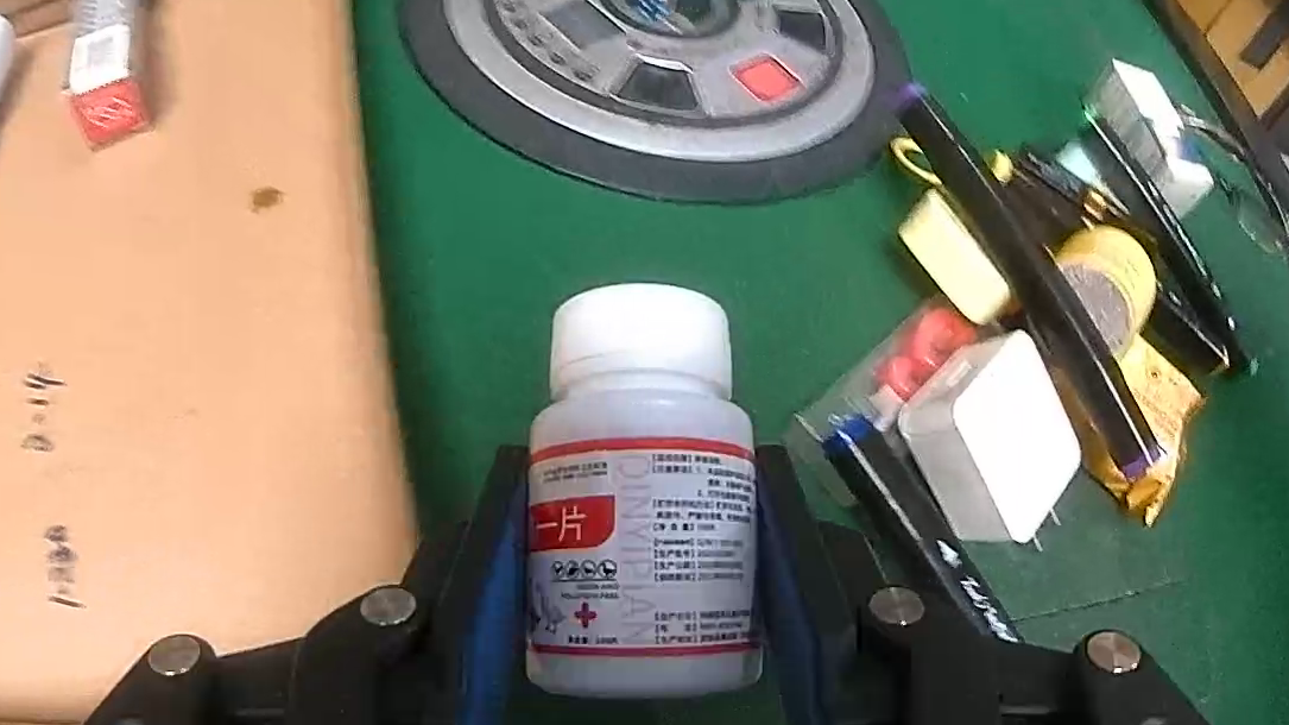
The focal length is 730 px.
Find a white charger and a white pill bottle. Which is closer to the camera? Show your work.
White charger: at (991, 453), depth ≈ 16.8 cm
White pill bottle: at (643, 498), depth ≈ 8.6 cm
Comparison: 8.6 < 16.8
Answer: white pill bottle
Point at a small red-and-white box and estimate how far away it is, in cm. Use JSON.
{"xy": [108, 58], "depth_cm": 18.4}
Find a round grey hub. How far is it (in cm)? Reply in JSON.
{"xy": [655, 35], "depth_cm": 27.1}
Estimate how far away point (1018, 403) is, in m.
0.176
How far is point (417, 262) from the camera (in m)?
0.199
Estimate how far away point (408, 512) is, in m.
0.151
